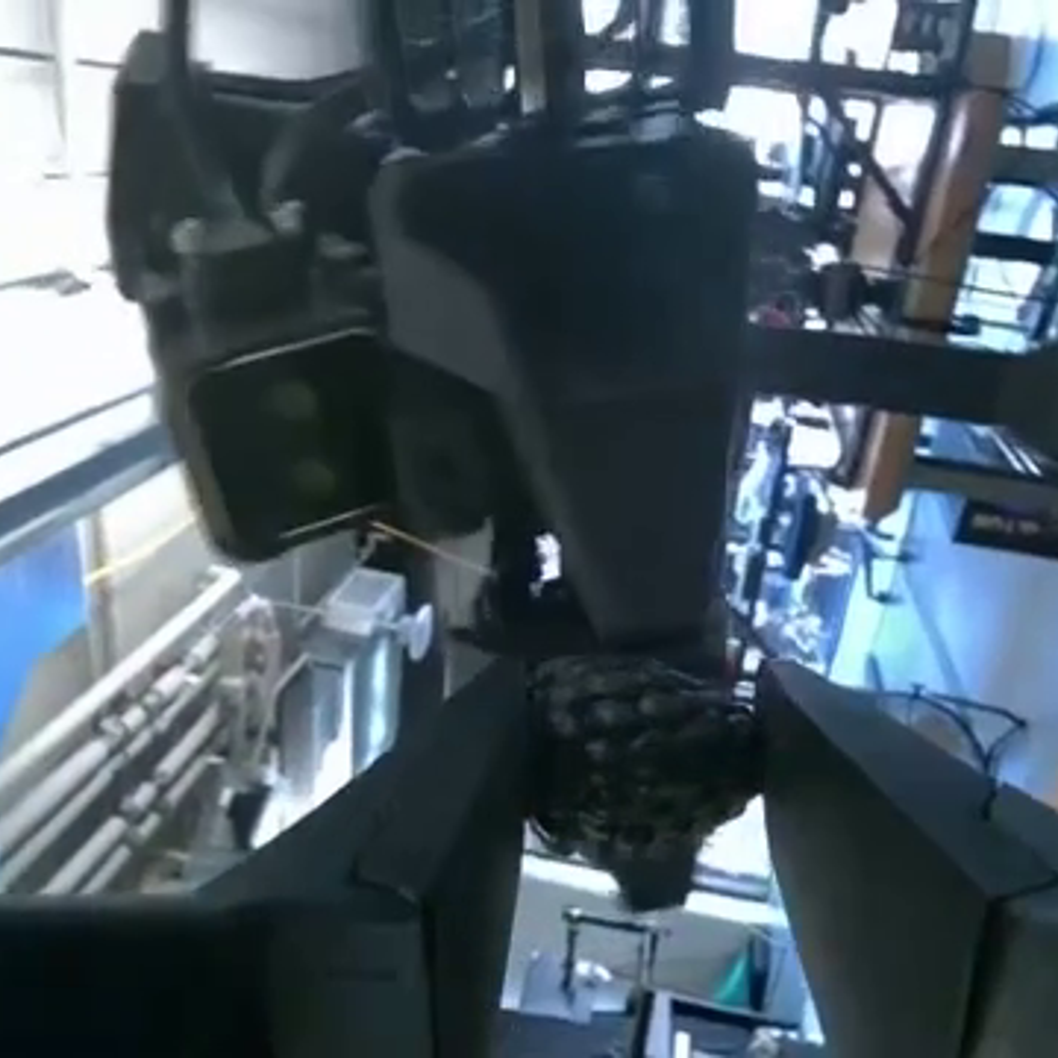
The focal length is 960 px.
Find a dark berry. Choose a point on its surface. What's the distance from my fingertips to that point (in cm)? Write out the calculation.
Where the fingertips would meet: at (655, 704), depth: about 11.0 cm
Dark berry: at (636, 771), depth: about 10.0 cm
Forward = object depth - fingertip depth = 10.0 - 11.0 = -1.0 cm
Right of the fingertips: about -0.3 cm
Down from the fingertips: about 0.6 cm
Distance = sqrt(forward^2 + right^2 + down^2) = sqrt((-1.0)^2 + (-0.3)^2 + 0.6^2) = 1.2 cm
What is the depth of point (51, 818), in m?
3.03
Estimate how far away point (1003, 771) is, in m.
3.06
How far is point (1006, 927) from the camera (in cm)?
5.7
